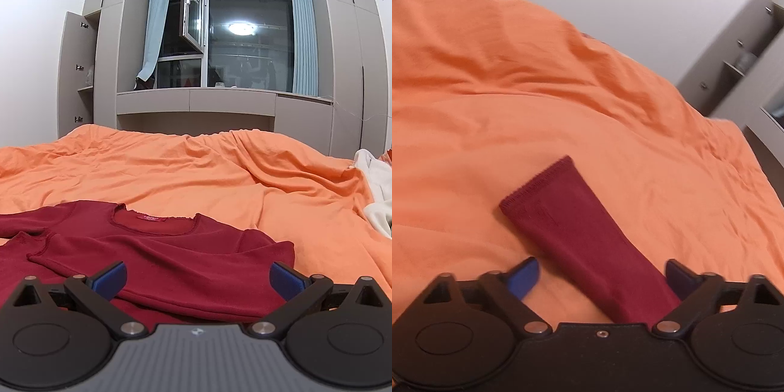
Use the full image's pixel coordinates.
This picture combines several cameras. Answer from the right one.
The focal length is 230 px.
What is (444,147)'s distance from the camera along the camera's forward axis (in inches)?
6.67

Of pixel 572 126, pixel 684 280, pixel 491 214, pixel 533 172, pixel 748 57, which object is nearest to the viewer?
pixel 684 280

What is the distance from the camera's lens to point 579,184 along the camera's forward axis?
0.213 metres

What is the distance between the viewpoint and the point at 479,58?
0.780 ft

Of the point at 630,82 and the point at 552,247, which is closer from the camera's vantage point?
the point at 552,247

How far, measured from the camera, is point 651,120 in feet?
1.764

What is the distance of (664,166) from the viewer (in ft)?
1.509

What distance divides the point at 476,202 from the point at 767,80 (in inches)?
78.06

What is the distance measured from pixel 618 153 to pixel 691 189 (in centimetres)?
22.7

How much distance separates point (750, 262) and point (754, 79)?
1.613 m

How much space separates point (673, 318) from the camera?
0.199ft

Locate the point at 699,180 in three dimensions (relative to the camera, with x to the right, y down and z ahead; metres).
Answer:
(0.288, -0.043, 0.532)

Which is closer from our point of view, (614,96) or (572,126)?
(572,126)

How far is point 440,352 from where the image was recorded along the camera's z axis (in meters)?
0.040

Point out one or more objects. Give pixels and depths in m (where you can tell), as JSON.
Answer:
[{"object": "sleeve", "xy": [569, 229]}, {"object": "bed", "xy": [449, 120], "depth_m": 0.188}]

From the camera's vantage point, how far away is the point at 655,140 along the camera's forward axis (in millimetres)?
518

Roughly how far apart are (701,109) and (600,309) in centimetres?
225.9

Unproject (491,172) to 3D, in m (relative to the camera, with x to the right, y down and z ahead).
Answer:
(-0.082, -0.020, 0.178)
